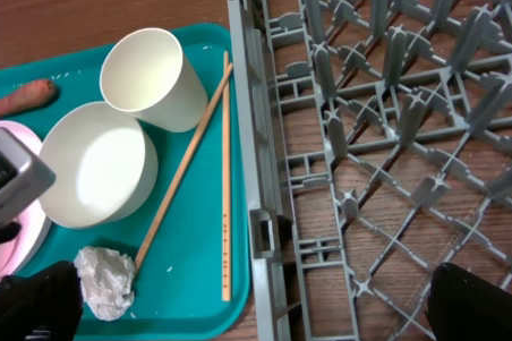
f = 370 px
[request] Would rotating the camera to the right push the carrot further from the centre of view?
[reply] yes
[request] Scanning the image column by column from right to left, which do you reach first, the white cup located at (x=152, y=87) or the carrot?
[reply] the white cup
[request] Imagine arms parked at each side of the frame. Which arm, left or right, would need to stretch less to reach the white cup?
[reply] left
